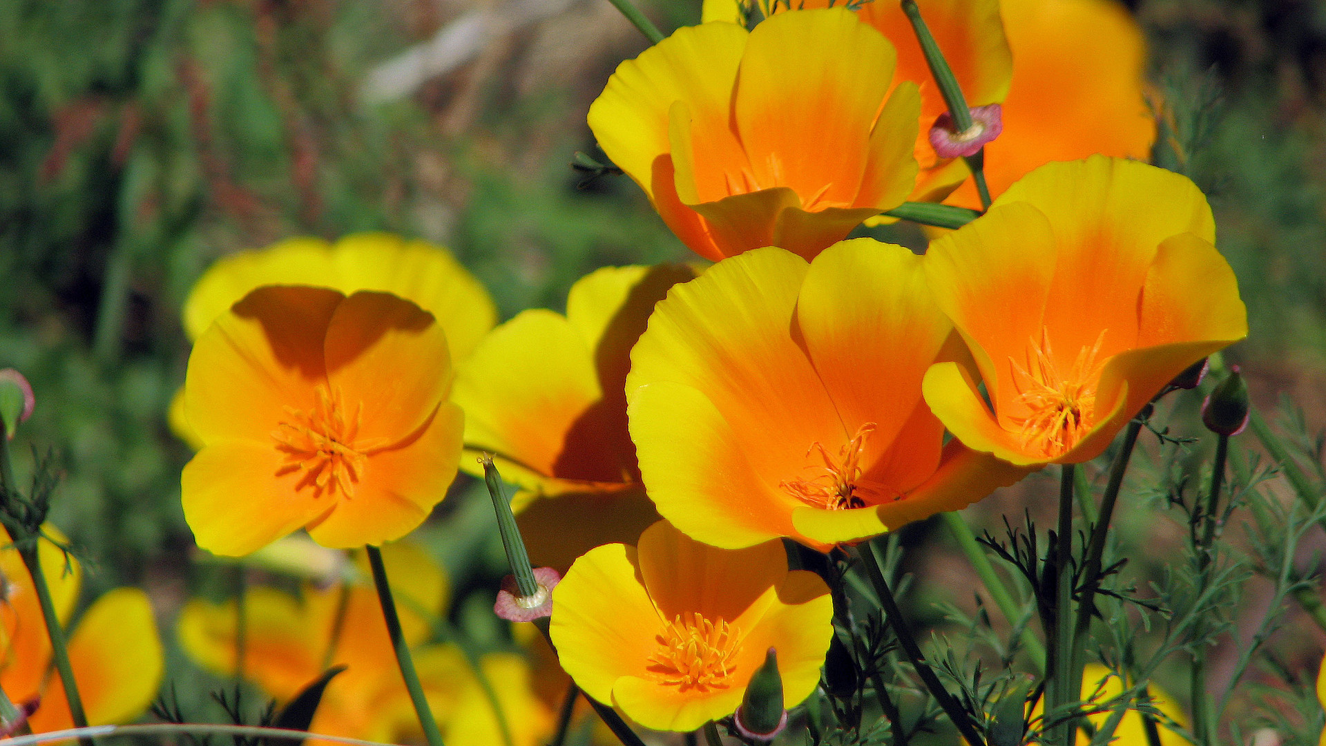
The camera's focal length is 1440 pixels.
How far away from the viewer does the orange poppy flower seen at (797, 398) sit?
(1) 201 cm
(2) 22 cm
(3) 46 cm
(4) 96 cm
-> 2
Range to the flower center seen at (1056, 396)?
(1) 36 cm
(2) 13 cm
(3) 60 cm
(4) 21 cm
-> 4
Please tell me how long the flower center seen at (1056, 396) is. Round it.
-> 2 cm
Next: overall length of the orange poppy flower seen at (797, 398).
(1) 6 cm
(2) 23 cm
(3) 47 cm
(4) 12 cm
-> 1
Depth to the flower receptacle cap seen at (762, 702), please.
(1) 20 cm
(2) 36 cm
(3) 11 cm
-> 1
